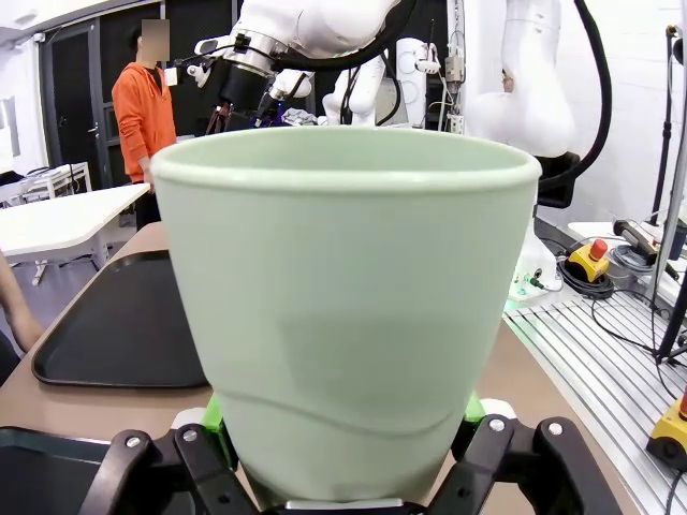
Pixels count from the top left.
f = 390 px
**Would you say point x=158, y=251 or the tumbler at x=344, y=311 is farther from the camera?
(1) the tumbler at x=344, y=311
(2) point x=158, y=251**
(2)

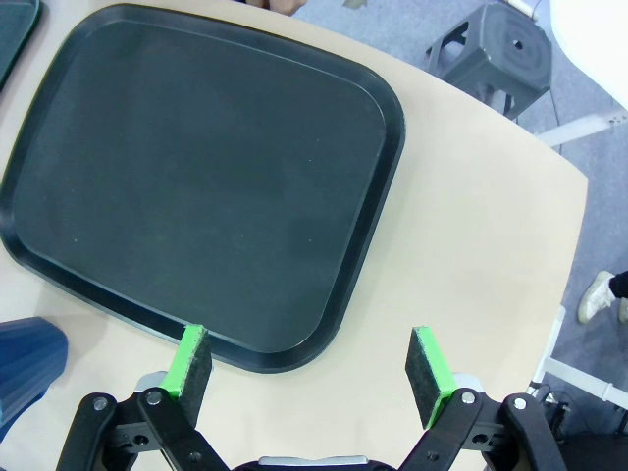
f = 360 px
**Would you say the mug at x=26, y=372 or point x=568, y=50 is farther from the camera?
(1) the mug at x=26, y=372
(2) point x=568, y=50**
(2)

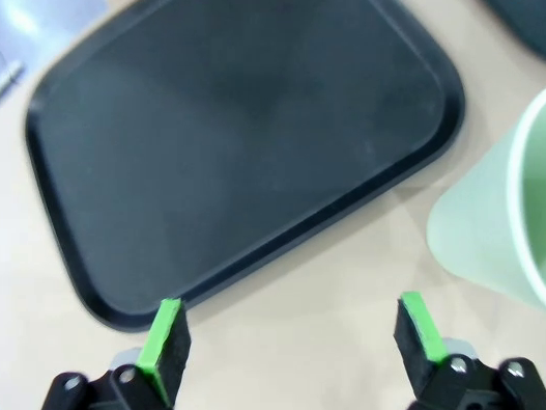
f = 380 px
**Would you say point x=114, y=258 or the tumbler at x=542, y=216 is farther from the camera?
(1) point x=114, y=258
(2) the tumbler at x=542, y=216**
(1)

